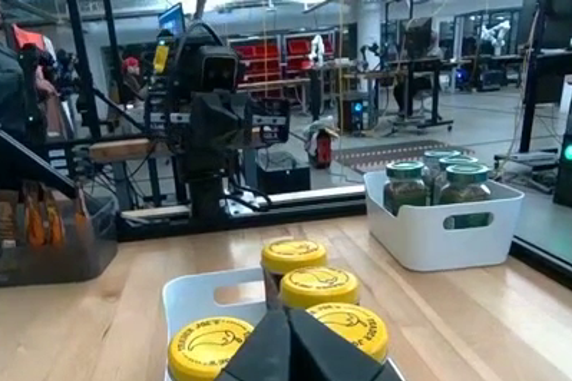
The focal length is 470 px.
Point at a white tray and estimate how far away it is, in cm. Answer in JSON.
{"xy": [432, 248], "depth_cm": 53.5}
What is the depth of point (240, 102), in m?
0.555
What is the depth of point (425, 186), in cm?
56.3
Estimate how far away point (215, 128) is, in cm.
53.9
